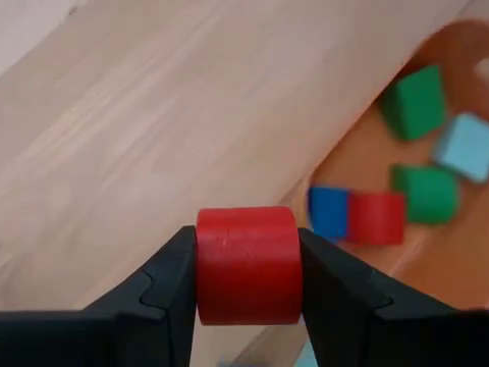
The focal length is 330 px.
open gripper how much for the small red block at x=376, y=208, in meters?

I'd put it at 0.03 m.

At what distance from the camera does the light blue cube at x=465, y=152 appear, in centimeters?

21 cm, roughly.

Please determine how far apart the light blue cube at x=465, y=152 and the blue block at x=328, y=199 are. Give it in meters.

It comes to 0.10 m.

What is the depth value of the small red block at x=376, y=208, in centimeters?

Around 19 cm.

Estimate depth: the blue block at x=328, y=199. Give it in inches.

I'd estimate 8 in.

